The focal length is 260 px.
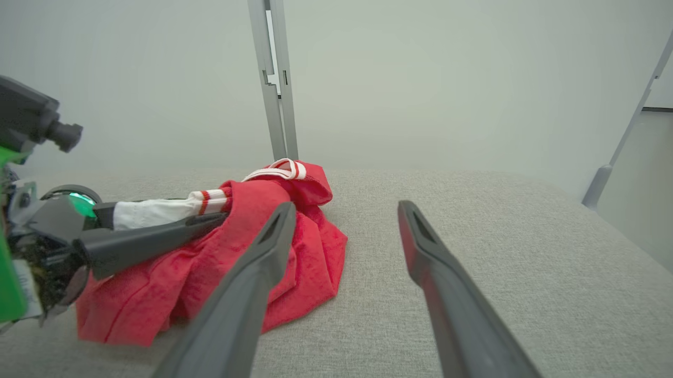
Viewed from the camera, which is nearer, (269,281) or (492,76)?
(269,281)

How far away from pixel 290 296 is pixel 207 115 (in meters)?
0.704

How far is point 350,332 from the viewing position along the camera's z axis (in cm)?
20.4

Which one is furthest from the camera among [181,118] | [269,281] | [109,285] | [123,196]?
[181,118]

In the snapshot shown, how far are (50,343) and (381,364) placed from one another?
0.270 meters

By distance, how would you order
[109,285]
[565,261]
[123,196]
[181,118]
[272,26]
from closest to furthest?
[109,285] < [565,261] < [123,196] < [272,26] < [181,118]

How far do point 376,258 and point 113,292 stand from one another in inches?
8.36

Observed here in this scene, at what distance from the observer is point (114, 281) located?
15.7cm

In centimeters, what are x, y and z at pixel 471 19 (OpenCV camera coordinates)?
(32.0, -39.8, 59.5)

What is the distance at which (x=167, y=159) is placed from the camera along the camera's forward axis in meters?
0.828

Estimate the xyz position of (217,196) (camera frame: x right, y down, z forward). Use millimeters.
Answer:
(-85, 6, 185)

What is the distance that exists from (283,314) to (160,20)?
78.5 centimetres

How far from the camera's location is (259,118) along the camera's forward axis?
746mm

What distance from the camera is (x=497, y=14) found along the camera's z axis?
23.09 inches

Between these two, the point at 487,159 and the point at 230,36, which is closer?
the point at 230,36

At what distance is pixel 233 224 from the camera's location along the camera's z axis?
0.180m

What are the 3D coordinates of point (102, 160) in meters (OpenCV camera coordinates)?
(-0.781, -0.092, 0.843)

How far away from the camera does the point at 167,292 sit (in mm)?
161

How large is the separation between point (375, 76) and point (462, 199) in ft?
1.441

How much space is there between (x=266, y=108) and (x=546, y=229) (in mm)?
677

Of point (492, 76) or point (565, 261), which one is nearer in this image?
point (565, 261)

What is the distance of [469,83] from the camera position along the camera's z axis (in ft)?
2.179

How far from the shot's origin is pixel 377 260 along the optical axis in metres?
0.266
